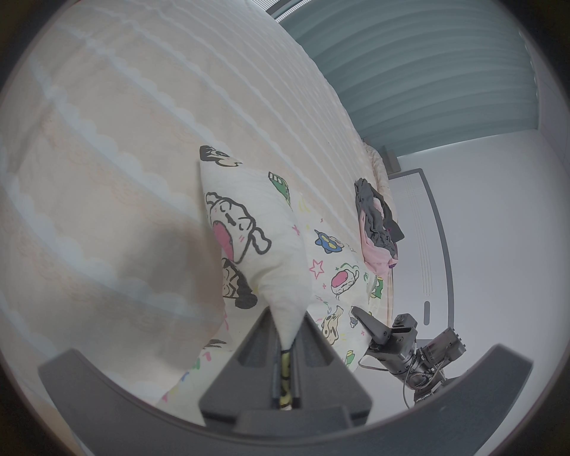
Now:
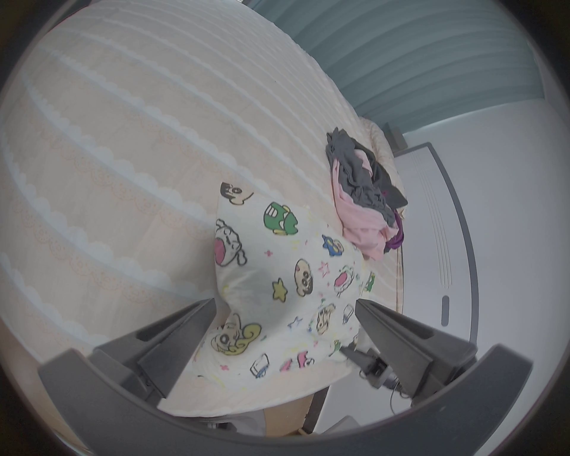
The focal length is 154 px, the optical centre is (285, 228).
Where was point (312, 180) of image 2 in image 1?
[353, 234]
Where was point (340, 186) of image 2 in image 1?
[365, 233]
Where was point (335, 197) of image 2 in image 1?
[362, 242]
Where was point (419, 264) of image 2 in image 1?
[406, 275]
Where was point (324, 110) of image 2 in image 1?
[350, 157]
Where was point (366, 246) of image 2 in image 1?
[379, 273]
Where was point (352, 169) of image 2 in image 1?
[373, 219]
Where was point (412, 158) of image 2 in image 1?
[404, 181]
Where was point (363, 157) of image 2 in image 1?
[379, 206]
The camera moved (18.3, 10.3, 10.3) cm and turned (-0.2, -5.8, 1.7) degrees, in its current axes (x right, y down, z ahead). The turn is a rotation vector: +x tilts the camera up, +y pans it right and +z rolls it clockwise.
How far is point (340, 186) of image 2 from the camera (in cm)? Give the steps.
Match in image 1: (365, 233)
Lens distortion: too large to triangulate
Estimated depth ~ 33.9 cm
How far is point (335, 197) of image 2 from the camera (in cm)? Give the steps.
Match in image 1: (362, 242)
Lens distortion: too large to triangulate
Estimated depth ~ 33.3 cm
